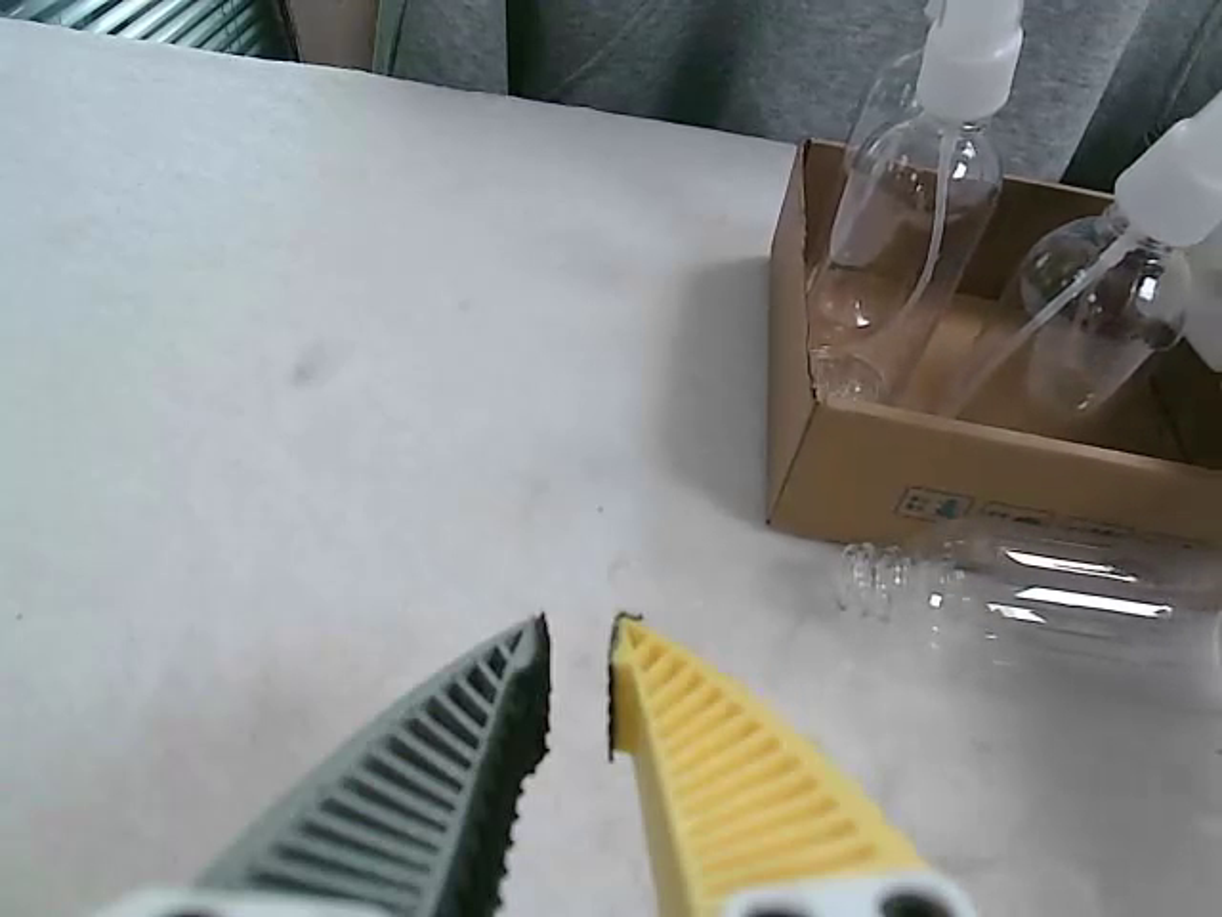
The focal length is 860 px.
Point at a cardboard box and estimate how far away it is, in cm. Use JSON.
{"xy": [860, 472], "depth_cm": 23.4}
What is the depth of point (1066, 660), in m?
0.24
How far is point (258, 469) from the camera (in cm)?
25.0
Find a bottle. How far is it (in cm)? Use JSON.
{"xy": [923, 182], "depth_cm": 23.2}
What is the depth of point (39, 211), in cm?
32.0
